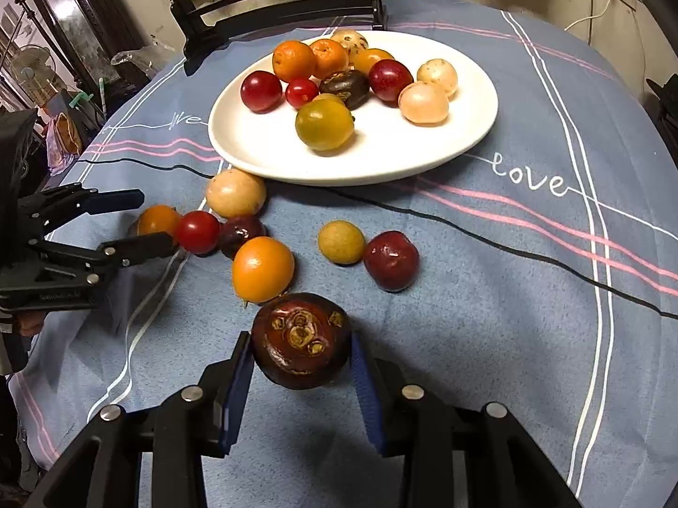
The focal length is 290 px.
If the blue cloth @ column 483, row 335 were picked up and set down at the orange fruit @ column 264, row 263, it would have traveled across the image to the left.
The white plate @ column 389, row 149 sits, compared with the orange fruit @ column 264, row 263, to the right in the photo.
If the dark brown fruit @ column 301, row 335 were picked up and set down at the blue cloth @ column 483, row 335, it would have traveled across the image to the right.
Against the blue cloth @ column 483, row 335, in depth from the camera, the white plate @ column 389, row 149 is farther.
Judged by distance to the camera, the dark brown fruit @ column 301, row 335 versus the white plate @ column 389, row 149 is closer.
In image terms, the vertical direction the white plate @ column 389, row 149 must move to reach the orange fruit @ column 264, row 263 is down.
